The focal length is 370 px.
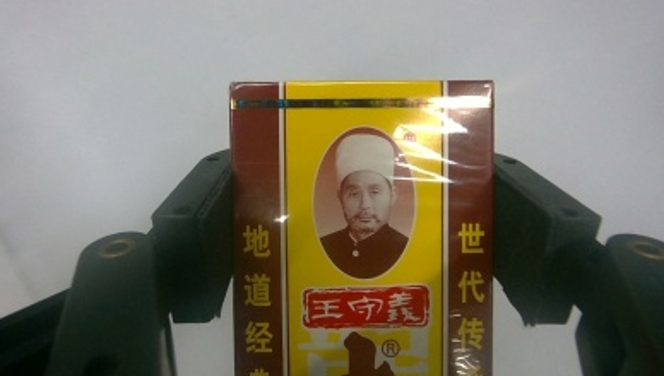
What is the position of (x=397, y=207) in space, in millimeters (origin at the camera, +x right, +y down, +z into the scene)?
(16, 5, 91)

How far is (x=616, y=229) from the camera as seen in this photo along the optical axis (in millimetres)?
167

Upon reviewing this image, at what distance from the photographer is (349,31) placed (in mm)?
201

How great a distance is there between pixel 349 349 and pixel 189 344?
89 millimetres

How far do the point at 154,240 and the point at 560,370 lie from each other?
160 millimetres

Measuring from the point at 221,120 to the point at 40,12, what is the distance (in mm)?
128

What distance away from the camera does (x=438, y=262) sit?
91 millimetres

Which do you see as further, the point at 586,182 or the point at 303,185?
the point at 586,182

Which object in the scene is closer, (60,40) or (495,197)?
(495,197)

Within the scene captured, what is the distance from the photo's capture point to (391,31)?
0.661ft

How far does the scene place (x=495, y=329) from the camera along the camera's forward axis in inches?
6.01

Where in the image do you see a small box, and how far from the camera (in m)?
(361, 238), 0.091 m

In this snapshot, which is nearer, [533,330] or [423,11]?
[533,330]

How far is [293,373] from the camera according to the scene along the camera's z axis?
92mm

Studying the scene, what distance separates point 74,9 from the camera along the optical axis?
20.6 centimetres

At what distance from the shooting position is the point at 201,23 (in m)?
0.203

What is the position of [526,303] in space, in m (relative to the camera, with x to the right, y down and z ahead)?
(0.042, 0.025, 0.080)

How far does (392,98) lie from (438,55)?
0.124 metres
